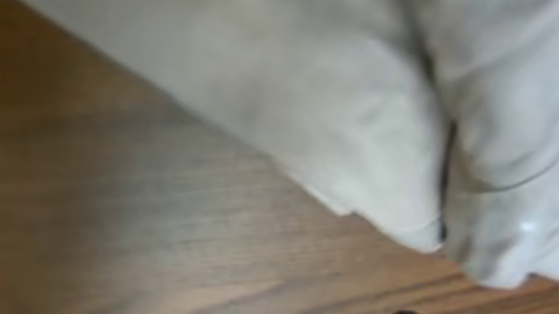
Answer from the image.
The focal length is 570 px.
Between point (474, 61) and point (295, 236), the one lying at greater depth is point (295, 236).
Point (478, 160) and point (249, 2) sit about 10 centimeters from each other.
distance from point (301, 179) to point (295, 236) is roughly 3 centimeters
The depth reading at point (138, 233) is 23 centimeters.
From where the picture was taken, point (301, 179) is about 23 centimeters away.
